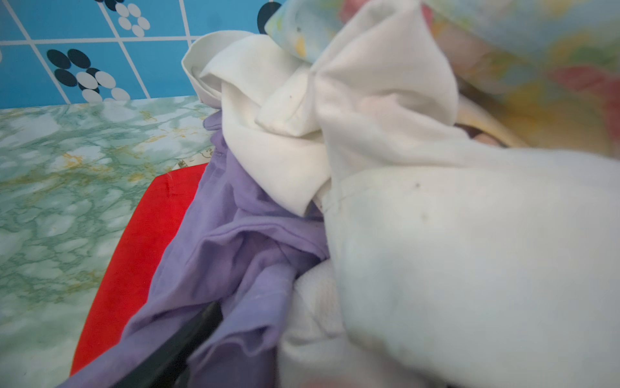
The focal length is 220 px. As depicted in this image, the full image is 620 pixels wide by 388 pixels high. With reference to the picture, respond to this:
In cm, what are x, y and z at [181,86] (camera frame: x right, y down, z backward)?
(-25.3, -16.6, -37.6)

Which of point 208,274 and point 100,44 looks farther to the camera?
point 100,44

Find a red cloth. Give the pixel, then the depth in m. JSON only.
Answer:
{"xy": [134, 268], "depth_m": 0.159}

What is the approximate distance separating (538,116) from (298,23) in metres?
0.115

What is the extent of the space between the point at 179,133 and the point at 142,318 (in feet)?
0.848

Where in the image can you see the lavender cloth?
(235, 251)

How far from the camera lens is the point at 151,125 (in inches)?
11.80

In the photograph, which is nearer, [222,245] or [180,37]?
[222,245]

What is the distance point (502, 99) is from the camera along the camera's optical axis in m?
0.095

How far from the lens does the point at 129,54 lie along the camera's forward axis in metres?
0.333

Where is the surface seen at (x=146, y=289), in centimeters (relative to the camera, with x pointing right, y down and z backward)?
(-12.6, 6.6, -15.1)

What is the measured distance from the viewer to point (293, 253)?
0.340ft

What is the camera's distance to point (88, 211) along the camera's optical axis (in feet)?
0.692

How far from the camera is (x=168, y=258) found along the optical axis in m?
0.143

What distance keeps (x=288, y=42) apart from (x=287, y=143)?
0.052 m

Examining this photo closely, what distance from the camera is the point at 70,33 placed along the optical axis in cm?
30.5

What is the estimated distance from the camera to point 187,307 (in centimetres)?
10.1

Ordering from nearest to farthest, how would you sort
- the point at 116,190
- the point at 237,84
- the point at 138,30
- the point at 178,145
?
the point at 237,84
the point at 116,190
the point at 178,145
the point at 138,30

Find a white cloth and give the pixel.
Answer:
(436,235)

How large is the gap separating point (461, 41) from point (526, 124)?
50mm
